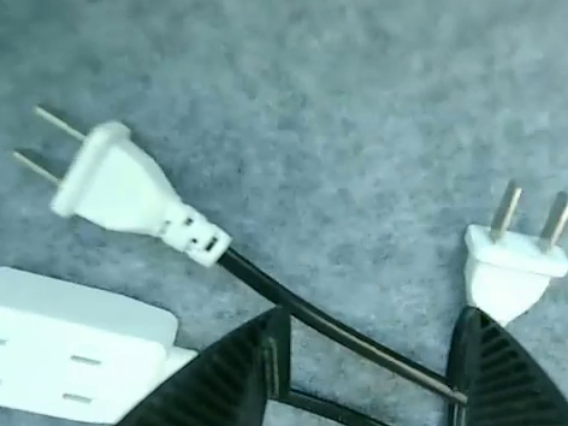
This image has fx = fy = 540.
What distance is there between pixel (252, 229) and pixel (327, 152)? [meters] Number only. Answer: 0.028
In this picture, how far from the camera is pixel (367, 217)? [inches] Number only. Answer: 5.5
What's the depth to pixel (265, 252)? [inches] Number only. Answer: 5.7
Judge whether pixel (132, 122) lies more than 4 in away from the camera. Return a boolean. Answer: True
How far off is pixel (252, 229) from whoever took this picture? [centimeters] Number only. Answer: 14.2
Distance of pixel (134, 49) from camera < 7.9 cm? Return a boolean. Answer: False
